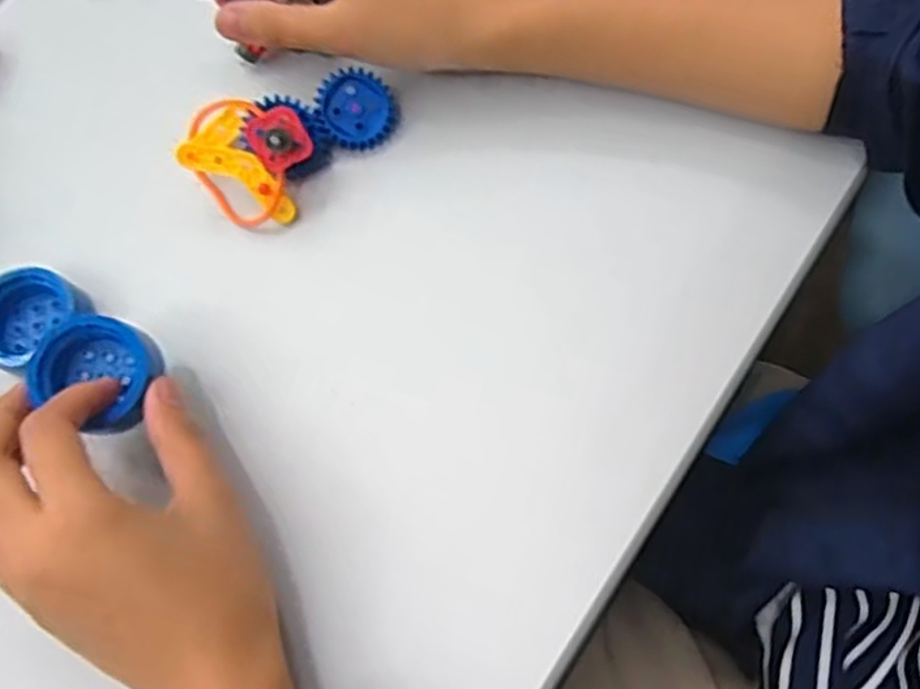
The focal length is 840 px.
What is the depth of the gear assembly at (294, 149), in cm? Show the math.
Edges: (220, 209), (377, 75)
Actual size ~ 10.0 cm
Size in pixels = sqrt((377 - 220)**2 + (209 - 75)**2) = 206 px
Depth = focal length * actual size / size in pixels = 840 * 10.0 / 206 = 40.8 cm
